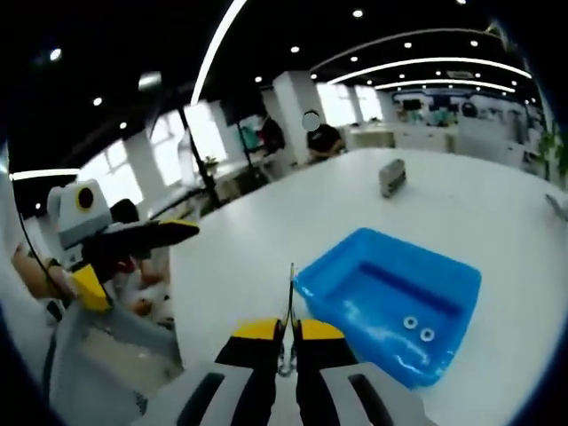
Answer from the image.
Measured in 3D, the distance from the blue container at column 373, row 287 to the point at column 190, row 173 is 0.780 m.
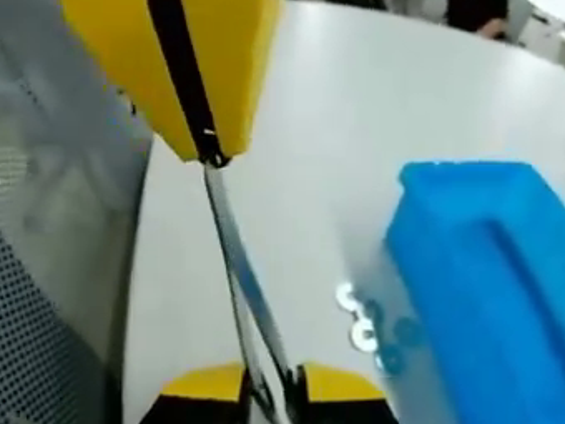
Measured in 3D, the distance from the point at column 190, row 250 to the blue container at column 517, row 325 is 0.205 m.
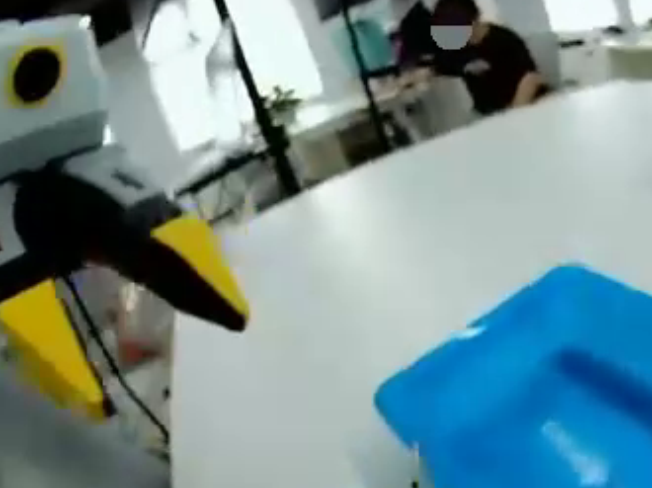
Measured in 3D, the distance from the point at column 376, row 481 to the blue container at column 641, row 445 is 0.130 m.
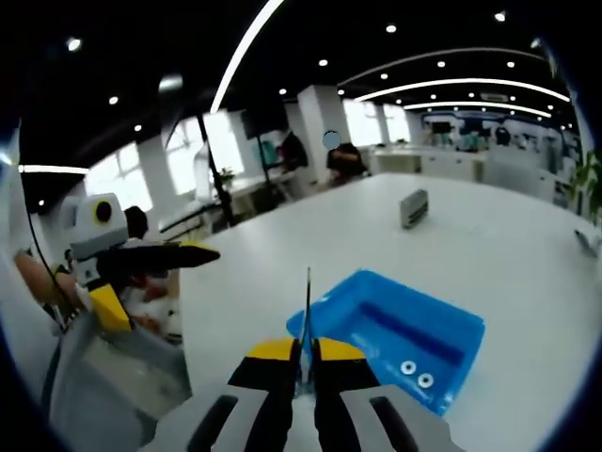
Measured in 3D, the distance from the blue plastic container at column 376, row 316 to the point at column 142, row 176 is 4.461 m.
